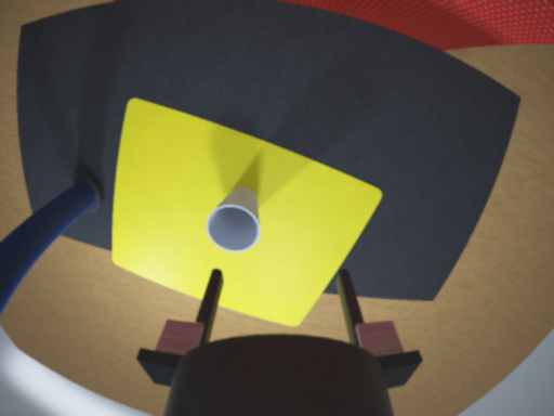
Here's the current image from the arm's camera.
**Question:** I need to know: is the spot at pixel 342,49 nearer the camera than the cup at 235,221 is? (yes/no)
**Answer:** Yes.

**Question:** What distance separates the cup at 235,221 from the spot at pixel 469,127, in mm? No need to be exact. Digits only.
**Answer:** 500

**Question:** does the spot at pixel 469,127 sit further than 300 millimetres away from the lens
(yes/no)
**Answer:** Yes.

